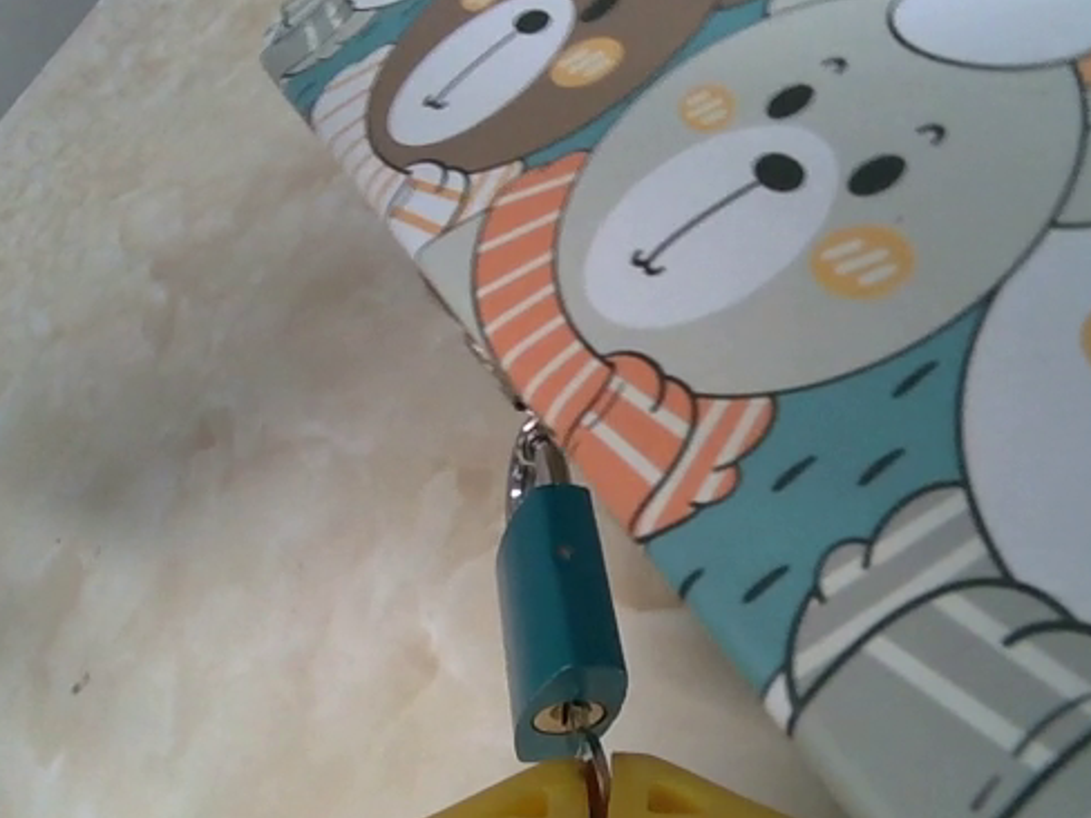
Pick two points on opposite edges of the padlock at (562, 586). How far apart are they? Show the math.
Real size ≈ 1.3 cm
Endpoints: (499, 594), (606, 582)
Size in the image = √((606 − 499)² + (594 − 582)²) = 108 px
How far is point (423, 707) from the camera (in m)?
0.16
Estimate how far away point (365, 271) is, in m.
0.23
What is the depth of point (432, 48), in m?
0.11
